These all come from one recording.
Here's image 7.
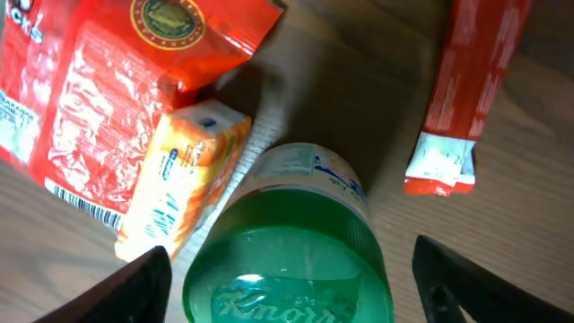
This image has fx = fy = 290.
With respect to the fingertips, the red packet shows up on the right side of the frame.
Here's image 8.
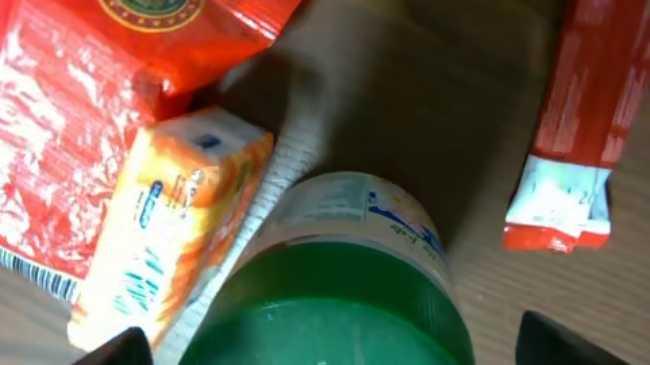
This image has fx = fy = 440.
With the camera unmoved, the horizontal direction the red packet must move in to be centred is left.
